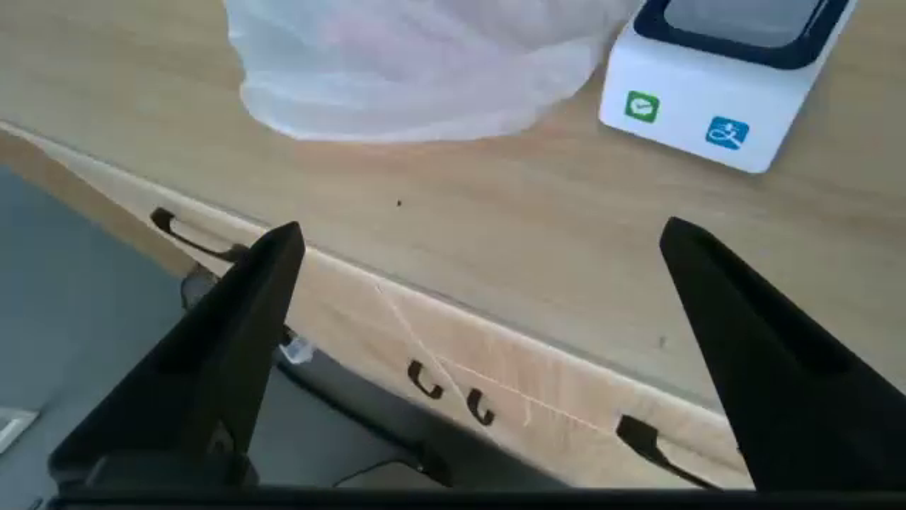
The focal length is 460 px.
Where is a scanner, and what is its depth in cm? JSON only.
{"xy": [722, 71], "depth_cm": 22.4}
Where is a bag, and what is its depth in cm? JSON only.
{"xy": [411, 71], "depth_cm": 25.9}
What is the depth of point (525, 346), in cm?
24.5
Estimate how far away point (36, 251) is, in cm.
171.0
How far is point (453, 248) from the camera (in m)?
0.27
